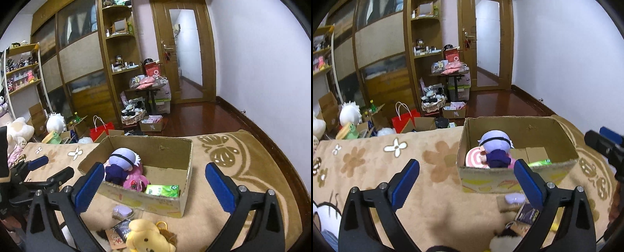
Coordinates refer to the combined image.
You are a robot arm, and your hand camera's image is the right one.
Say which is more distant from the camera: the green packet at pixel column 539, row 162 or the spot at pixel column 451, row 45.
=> The more distant is the spot at pixel column 451, row 45.
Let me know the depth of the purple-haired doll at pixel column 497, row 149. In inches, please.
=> Around 9.1 inches.
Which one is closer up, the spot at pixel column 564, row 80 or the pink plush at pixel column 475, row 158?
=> The nearer one is the pink plush at pixel column 475, row 158.
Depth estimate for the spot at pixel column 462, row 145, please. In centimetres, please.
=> 22.9 centimetres or so.
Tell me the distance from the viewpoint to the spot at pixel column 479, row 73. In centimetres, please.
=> That's 189.1 centimetres.
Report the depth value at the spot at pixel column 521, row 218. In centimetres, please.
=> Maybe 15.7 centimetres.
